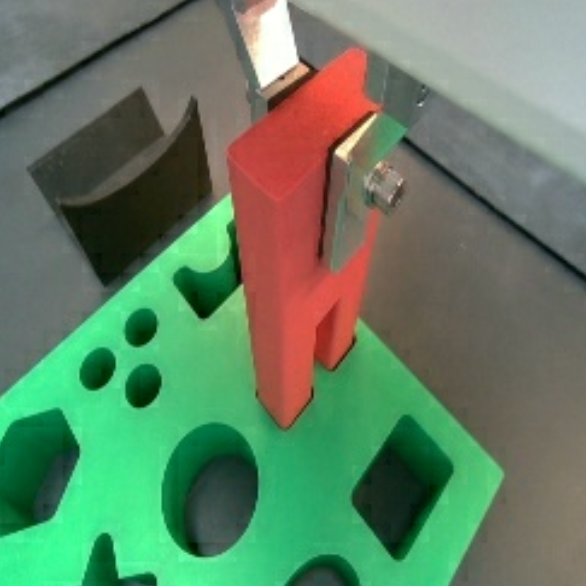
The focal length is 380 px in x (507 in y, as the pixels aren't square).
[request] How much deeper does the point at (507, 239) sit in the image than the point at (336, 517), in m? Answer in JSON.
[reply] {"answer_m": 0.145}
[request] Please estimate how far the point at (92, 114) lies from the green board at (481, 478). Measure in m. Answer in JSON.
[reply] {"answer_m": 0.441}
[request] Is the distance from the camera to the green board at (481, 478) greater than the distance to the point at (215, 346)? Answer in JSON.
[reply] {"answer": false}
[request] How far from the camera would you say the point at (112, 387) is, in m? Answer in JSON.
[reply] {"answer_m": 0.226}
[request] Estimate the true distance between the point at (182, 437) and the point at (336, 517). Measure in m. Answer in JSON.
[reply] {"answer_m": 0.091}
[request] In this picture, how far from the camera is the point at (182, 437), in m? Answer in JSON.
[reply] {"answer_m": 0.214}
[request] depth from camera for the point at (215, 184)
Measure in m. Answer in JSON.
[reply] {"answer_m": 0.367}
